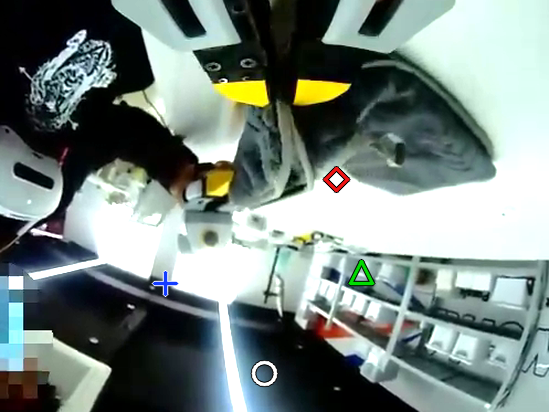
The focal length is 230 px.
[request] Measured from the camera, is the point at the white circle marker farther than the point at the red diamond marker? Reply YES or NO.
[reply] YES
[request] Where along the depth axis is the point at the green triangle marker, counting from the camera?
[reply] Approx. 332 cm
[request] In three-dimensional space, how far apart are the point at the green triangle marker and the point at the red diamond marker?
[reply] Approx. 334 cm
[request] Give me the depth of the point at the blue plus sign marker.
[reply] Approx. 548 cm
